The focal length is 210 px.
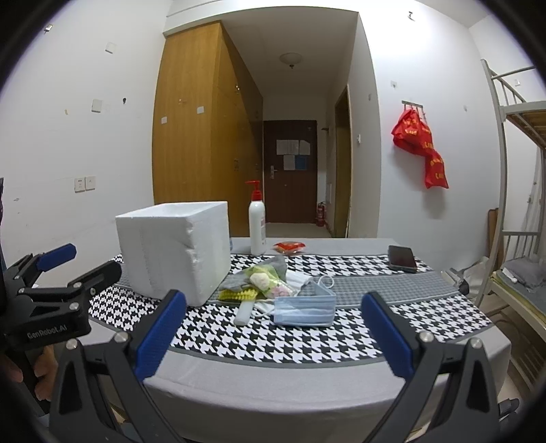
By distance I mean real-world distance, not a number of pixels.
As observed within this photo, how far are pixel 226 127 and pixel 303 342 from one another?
6.399ft

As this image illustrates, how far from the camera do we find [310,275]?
1.458 ft

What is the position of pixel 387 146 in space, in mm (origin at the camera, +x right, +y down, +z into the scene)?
(804, -606, 1227)

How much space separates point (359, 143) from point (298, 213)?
7.999ft

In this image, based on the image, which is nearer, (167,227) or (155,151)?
(167,227)

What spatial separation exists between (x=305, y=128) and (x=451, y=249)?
3.278 meters

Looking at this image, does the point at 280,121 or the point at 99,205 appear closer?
the point at 99,205

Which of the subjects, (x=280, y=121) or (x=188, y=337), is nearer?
(x=188, y=337)

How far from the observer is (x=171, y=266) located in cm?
30.9

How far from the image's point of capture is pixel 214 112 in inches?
57.20

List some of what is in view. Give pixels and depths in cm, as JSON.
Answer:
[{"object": "dark phone", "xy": [402, 258], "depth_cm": 47.2}, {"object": "table", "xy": [273, 391], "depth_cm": 17.5}, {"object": "small red packet", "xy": [289, 246], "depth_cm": 56.2}, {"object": "black-and-white houndstooth cloth", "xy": [273, 340], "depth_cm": 25.8}, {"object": "blue face mask", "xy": [303, 310], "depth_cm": 28.7}, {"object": "white tube", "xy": [245, 313], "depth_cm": 30.4}]

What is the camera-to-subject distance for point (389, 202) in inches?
52.39

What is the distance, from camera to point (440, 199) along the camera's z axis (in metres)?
1.255

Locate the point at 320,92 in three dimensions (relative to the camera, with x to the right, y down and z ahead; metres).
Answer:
(0.884, -2.594, 3.201)

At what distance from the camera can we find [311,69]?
228.3 centimetres

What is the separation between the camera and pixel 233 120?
77.14 inches

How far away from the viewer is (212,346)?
24.2 centimetres

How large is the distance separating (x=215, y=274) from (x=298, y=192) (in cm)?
373.9
